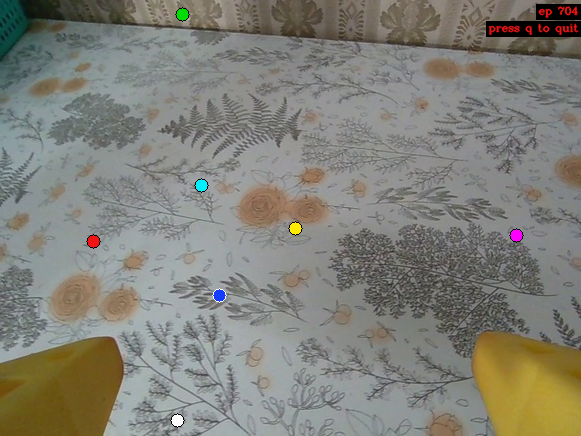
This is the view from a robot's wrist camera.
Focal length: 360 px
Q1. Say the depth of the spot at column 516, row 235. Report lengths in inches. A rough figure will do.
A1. 11 in

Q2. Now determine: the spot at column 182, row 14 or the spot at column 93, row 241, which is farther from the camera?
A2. The spot at column 182, row 14

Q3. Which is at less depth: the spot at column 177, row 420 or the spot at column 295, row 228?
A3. The spot at column 177, row 420

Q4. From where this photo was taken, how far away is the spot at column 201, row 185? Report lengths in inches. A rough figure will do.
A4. 13 in

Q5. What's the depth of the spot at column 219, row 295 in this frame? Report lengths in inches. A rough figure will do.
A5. 11 in

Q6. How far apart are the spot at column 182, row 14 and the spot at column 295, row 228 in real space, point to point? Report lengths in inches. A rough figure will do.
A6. 15 in

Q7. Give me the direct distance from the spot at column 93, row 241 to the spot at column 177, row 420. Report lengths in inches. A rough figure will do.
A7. 7 in

